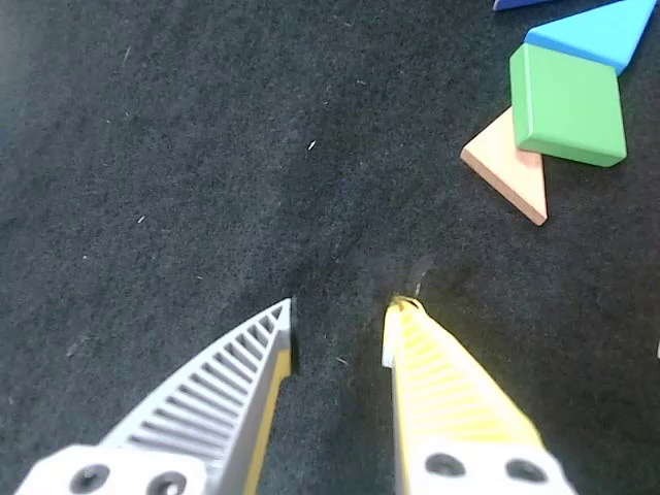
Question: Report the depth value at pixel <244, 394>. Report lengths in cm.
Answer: approximately 9.5cm

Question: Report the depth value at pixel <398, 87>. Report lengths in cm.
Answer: approximately 16.7cm

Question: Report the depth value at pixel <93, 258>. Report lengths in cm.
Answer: approximately 16.5cm

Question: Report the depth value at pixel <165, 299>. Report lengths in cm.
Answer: approximately 15.8cm

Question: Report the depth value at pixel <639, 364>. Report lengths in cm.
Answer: approximately 13.6cm

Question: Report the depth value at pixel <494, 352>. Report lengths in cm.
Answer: approximately 14.2cm

